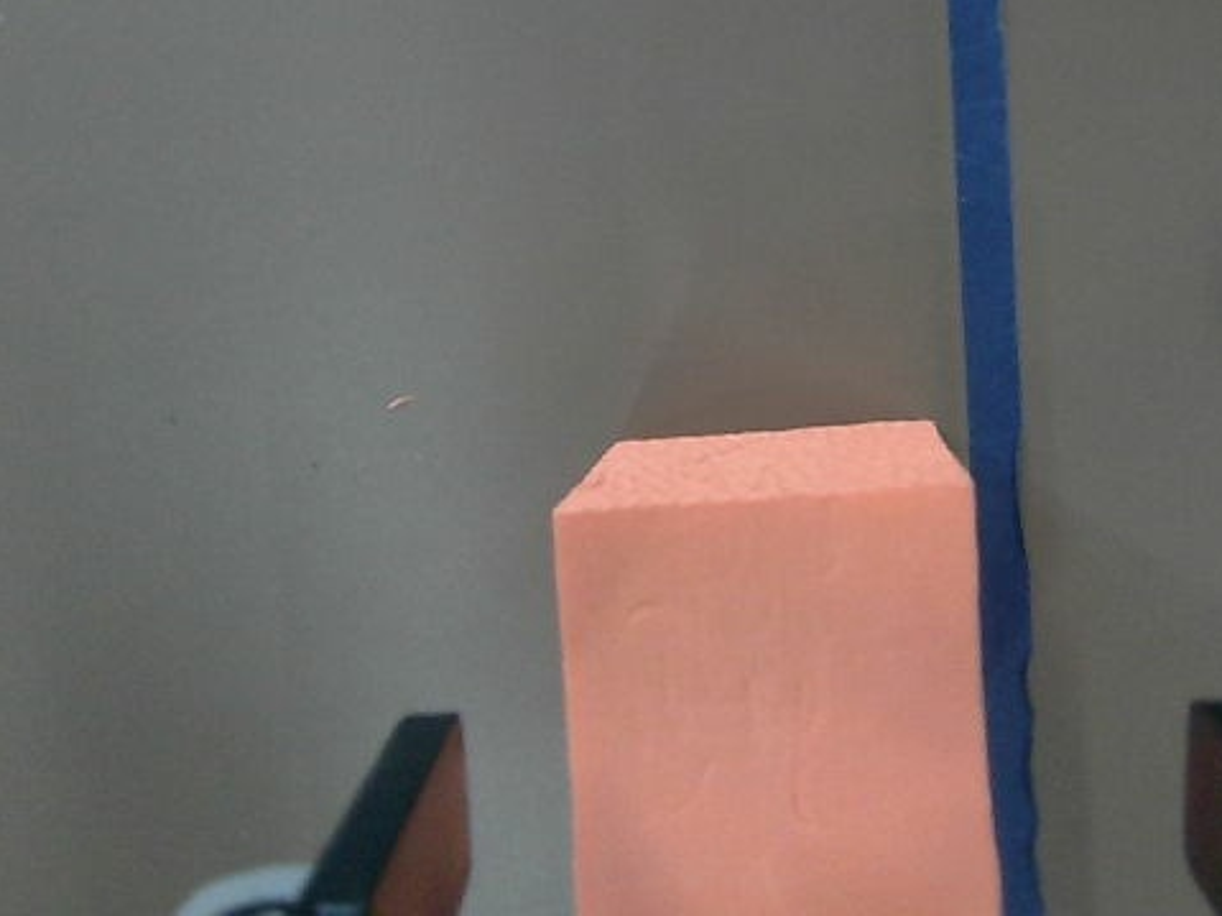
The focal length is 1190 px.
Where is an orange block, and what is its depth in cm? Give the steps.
Location: (771, 585)
Edges: (566, 691), (979, 666)
Apparent size = √((979 - 566)² + (691 - 666)²) = 414 px
Real size ≈ 5.8 cm
Depth = focal length × real size / apparent size = 1190 × 5.8 / 414 = 16.7 cm
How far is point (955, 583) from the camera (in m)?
0.163
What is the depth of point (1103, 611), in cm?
22.1
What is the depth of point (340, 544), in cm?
22.8
